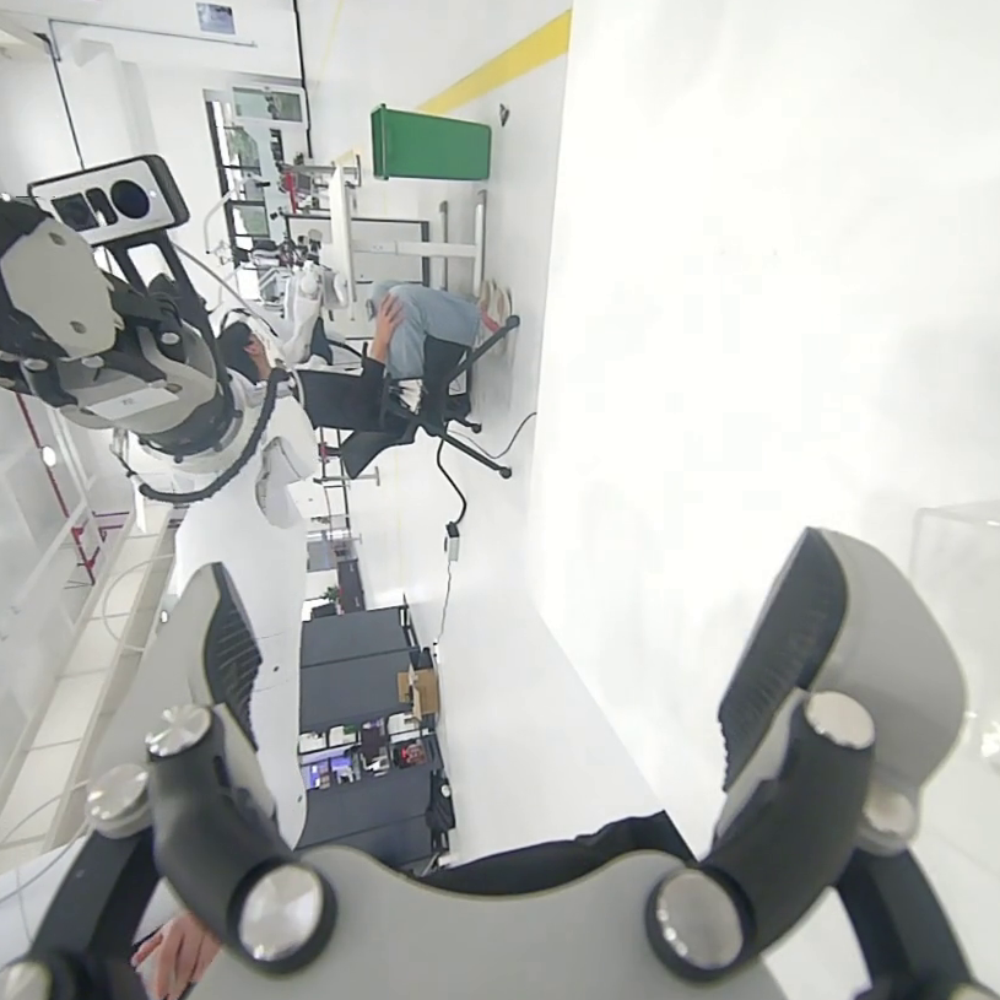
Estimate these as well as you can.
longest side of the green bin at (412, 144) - 1.6 feet
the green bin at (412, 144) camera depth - 7.1 feet
